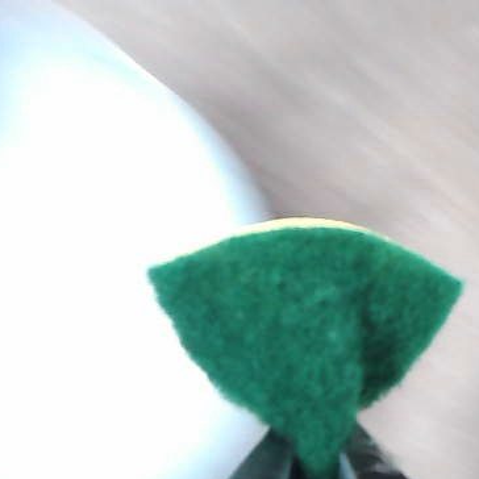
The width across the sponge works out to 5.1 centimeters.
